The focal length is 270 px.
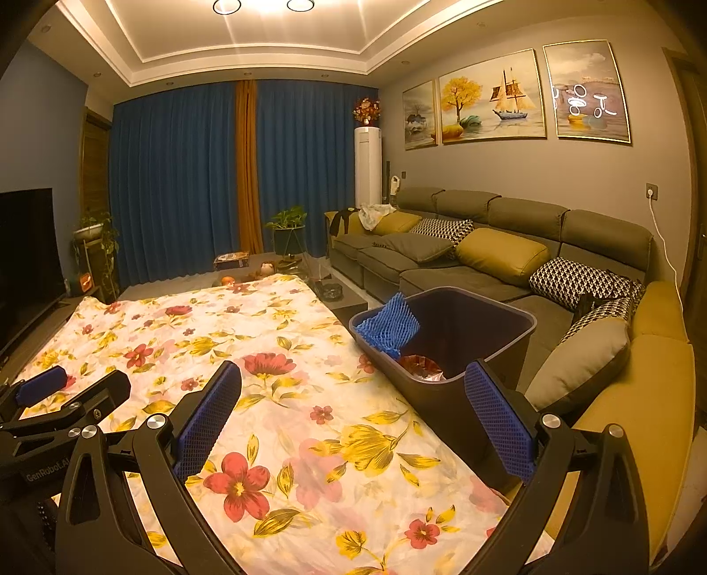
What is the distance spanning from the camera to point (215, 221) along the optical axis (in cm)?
291.8

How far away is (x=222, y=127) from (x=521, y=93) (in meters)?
3.119

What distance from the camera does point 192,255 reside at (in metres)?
2.906

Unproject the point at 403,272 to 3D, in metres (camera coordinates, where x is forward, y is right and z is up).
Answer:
(1.712, 0.330, 0.112)

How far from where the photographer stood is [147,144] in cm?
223.2

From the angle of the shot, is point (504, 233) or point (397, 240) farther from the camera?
point (397, 240)

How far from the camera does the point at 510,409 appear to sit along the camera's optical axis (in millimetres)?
72

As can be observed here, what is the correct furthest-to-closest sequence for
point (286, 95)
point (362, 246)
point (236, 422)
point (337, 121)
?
point (337, 121) → point (286, 95) → point (362, 246) → point (236, 422)

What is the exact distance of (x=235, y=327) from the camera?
500mm

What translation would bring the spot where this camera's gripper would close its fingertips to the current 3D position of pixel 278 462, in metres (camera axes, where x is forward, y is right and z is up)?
(0.103, -0.076, -0.141)

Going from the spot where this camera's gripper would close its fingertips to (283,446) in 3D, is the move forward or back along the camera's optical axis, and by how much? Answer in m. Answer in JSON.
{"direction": "forward", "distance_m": 0.124}

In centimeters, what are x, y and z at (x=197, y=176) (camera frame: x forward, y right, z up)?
(265.8, -181.4, 133.4)

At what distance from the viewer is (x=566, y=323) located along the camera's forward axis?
36.98 inches

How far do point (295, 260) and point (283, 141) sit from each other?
2.574 meters

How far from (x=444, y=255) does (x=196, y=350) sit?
1.763 metres

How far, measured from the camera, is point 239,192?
9.636 ft

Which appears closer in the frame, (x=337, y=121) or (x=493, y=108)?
(x=493, y=108)

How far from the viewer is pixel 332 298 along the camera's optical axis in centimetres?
124.2

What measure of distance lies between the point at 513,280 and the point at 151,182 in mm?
3671

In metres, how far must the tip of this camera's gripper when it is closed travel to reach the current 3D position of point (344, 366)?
0.276

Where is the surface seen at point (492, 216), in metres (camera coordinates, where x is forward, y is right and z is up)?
(1.801, 1.054, 0.552)

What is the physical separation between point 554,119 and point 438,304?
188.8 cm

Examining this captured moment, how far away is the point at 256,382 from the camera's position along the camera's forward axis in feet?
1.158

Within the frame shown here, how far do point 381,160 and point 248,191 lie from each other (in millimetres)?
1694

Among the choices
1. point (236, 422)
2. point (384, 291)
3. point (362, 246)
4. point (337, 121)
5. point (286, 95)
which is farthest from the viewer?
point (337, 121)

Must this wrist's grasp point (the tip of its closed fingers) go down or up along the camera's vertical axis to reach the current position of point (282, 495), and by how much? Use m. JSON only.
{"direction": "down", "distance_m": 0.155}

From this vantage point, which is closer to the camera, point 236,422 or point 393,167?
point 236,422
